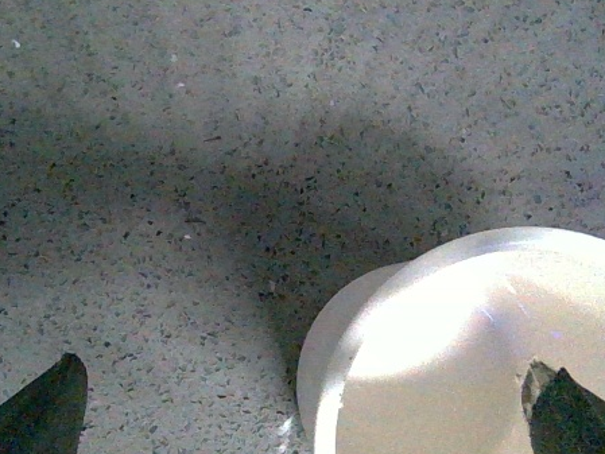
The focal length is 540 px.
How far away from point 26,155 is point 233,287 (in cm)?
8.9

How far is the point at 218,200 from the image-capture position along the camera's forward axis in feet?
0.632

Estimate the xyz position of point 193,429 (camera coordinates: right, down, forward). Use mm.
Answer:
(-38, 71, 182)

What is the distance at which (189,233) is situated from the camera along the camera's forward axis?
0.190m

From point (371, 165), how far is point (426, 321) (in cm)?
5.9

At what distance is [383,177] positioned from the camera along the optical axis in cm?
20.0

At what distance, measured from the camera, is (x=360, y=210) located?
0.198 metres

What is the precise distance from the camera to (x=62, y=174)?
0.616 ft

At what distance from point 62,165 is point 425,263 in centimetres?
13.9

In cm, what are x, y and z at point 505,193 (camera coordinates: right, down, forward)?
(7.4, -1.2, 20.5)

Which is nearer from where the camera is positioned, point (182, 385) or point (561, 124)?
point (182, 385)

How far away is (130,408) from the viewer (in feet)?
0.592

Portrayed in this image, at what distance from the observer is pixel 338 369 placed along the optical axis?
105mm

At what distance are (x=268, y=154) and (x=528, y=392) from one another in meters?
0.122

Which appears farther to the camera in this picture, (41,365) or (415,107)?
(415,107)

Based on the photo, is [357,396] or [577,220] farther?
[577,220]

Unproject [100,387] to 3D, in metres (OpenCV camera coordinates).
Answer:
(-0.071, 0.056, 0.180)

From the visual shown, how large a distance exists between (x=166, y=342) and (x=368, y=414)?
0.074 metres

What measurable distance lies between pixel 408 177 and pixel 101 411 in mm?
138

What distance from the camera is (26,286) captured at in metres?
0.182

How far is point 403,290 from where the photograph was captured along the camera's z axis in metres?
0.109
